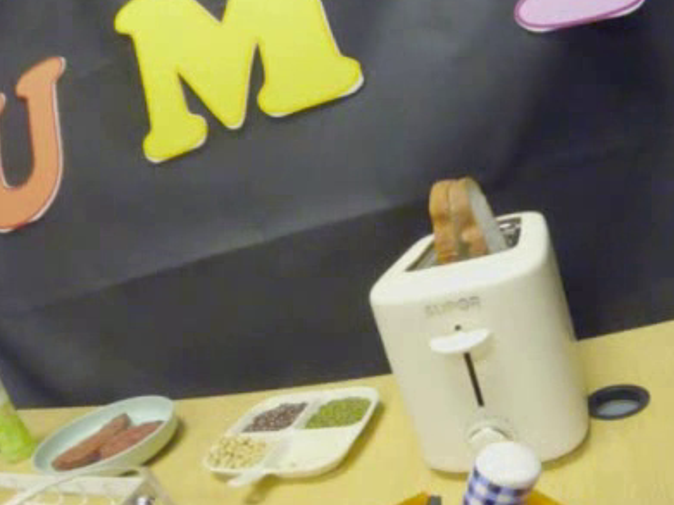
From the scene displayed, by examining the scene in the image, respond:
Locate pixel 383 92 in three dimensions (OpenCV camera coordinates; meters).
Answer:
(0.050, -0.227, 0.662)

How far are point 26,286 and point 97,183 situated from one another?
27.2 cm

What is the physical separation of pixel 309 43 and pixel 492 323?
1.726ft

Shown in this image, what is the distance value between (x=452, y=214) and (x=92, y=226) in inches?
24.80

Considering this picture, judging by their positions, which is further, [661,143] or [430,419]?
[661,143]

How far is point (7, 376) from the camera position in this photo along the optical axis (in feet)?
3.073

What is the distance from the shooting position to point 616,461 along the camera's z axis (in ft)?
1.046

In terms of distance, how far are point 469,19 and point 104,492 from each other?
0.679 meters

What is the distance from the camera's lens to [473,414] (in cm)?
34.2

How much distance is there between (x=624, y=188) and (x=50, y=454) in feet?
2.649

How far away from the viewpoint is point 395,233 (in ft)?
2.241

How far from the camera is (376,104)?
66.7 cm

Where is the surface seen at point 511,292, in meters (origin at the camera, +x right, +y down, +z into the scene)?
(0.104, 0.027, 0.321)

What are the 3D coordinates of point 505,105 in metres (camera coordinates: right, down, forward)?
(0.193, -0.203, 0.619)

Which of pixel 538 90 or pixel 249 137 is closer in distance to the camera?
pixel 538 90

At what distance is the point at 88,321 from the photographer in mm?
850

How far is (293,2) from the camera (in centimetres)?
68.0

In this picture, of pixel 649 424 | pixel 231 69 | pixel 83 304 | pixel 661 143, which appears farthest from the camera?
pixel 83 304

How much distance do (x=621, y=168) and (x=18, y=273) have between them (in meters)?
0.977

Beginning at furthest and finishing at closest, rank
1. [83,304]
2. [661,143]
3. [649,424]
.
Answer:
[83,304] → [661,143] → [649,424]

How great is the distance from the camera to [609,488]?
0.291 m

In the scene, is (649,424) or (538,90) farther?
(538,90)

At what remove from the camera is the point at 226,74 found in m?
0.722
